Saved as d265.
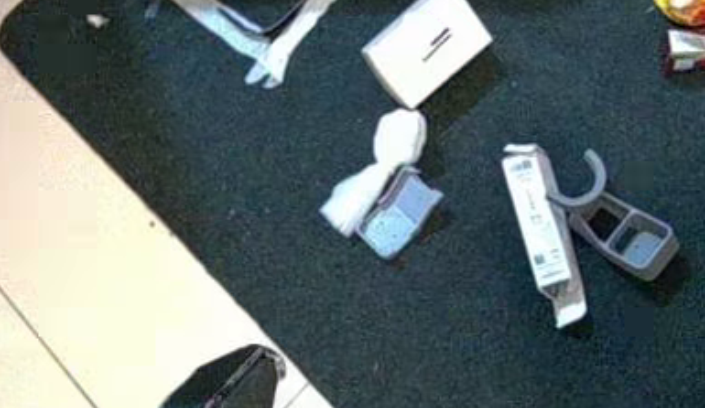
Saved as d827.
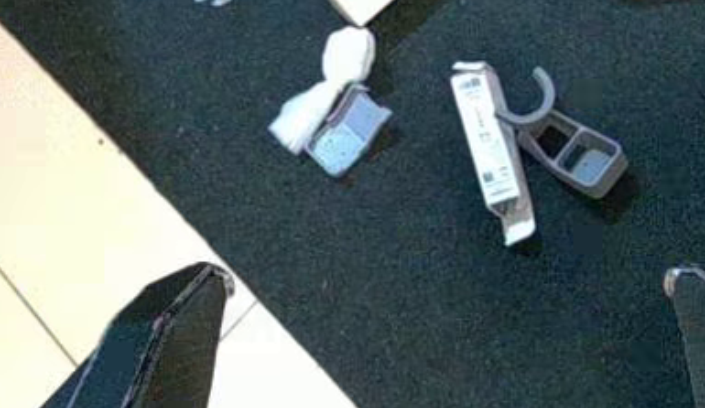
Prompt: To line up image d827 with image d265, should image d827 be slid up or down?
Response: Down

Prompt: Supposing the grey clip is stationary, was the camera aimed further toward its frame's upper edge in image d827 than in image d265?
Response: No

